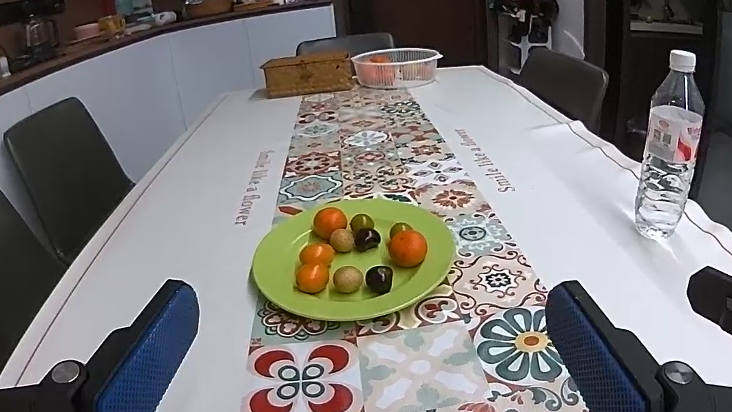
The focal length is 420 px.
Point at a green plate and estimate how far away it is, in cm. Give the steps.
Position in the image: (275, 265)
Edges: (251, 269), (455, 250)
Size in the image = √((455 − 251)² + (269 − 250)²) = 205 px
Real size ≈ 21.7 cm
Distance from the camera = focal length × real size / size in the image = 420 × 21.7 / 205 = 44.5 cm
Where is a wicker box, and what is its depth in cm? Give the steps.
Position in the image: (321, 72)
Edges: (265, 80), (351, 69)
Size in the image = √((351 − 265)² + (80 − 69)²) = 87 px
Real size ≈ 25.3 cm
Distance from the camera = focal length × real size / size in the image = 420 × 25.3 / 87 = 122.1 cm
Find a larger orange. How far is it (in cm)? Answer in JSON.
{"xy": [405, 246], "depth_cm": 42.8}
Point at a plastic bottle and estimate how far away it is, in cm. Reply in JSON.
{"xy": [677, 109], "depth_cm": 36.8}
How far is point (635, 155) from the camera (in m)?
2.035
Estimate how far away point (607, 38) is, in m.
1.870
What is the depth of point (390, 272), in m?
0.405
